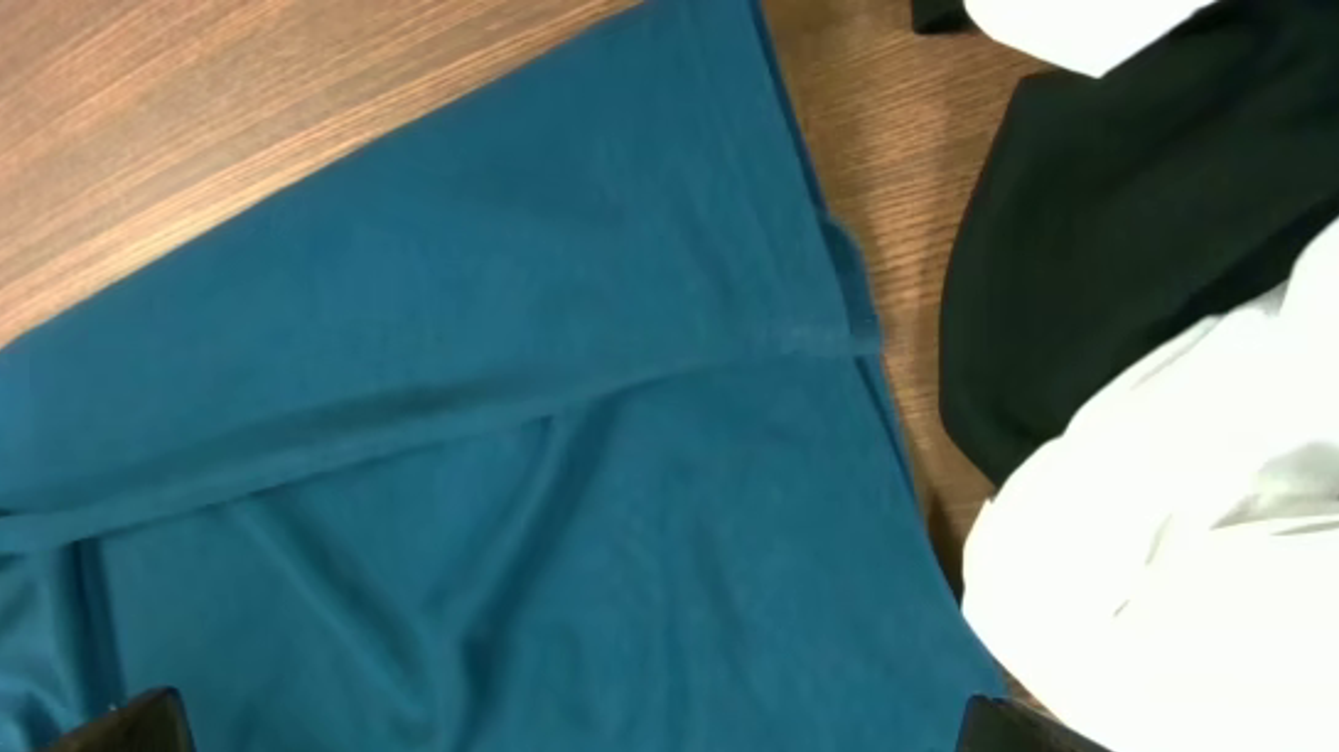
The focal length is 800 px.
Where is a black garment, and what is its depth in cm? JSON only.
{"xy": [1175, 168], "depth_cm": 21.5}
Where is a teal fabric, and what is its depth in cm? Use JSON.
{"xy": [433, 480], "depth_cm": 35.9}
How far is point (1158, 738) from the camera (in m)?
0.240
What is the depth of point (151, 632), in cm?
43.7
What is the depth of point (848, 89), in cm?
28.1
